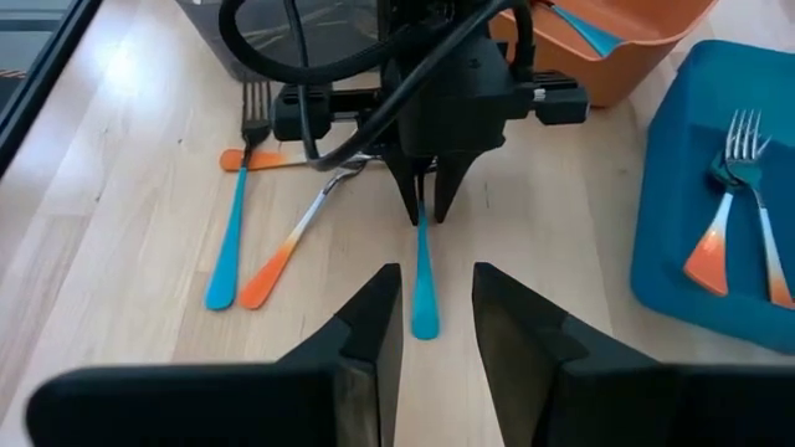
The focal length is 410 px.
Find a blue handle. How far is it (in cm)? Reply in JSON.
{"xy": [426, 311], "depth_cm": 26.3}
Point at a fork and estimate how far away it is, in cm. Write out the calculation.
Pixel: (255, 293)
Edge pixels: (245, 307), (351, 163)
Apparent size = √((351 − 245)² + (307 − 163)²) = 179 px
True size ≈ 13.1 cm
Depth = focal length × true size ÷ apparent size = 410 × 13.1 ÷ 179 = 30.0 cm
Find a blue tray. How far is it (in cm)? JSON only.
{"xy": [735, 76], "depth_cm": 28.4}
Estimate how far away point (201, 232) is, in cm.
29.8
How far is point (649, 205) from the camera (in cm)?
26.9
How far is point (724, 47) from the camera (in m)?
0.27
